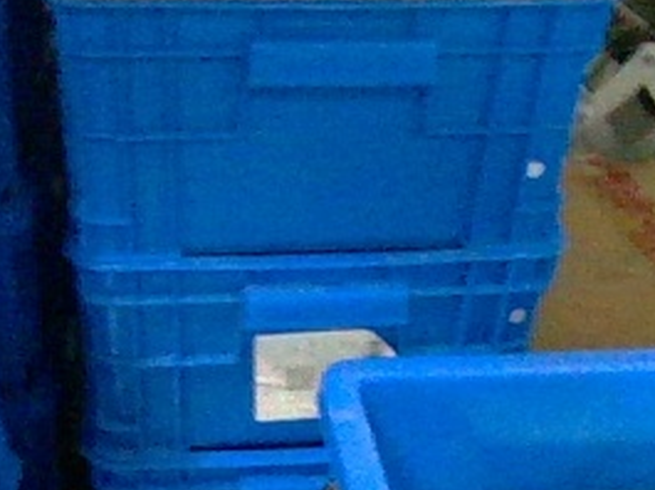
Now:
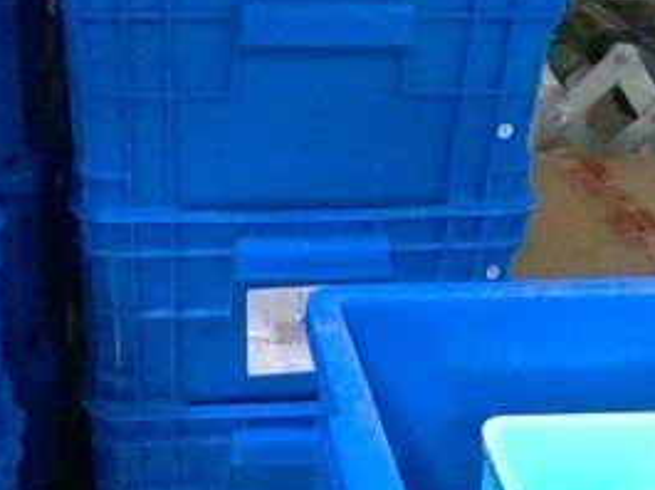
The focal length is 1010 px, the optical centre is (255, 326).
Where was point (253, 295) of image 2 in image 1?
[261, 341]
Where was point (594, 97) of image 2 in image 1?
[620, 99]
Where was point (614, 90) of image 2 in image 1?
[641, 92]
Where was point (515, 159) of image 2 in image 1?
[544, 199]
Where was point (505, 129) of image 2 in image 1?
[534, 169]
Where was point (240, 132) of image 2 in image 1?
[249, 174]
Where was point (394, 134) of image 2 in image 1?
[414, 175]
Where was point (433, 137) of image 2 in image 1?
[456, 177]
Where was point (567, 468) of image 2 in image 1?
out of view
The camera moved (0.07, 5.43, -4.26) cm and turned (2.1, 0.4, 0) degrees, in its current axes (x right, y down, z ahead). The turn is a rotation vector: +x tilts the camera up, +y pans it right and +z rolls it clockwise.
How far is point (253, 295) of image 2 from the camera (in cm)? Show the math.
In image 1: (261, 341)
Lens distortion: small
With the camera's turn undone = (261, 341) rotated by (-2.1, -0.4, 0) degrees = (254, 378)
Shift in y = 378 - 295 = 83 px
Pixels from centre = 378 - 326 = 52 px
Depth = (focal length * move down - pixels from centre * move ahead) / shift = (1010 * 5.43 - 52 * (-4.26)) / 83 = (5484.3 - (-221.52)) / 83 = 5705.82 / 83 = 68.7 cm
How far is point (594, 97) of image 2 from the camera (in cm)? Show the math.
In image 1: (620, 99)
Lens distortion: small
With the camera's turn undone = (620, 99) rotated by (-2.1, -0.4, 0) degrees = (609, 138)
Shift in y = 138 - 97 = 41 px
Pixels from centre = 138 - 326 = -188 px
Depth = (focal length * move down - pixels from centre * move ahead) / shift = (1010 * 5.43 - (-188) * (-4.26)) / 41 = (5484.3 - 800.88) / 41 = 4683.42 / 41 = 114.2 cm
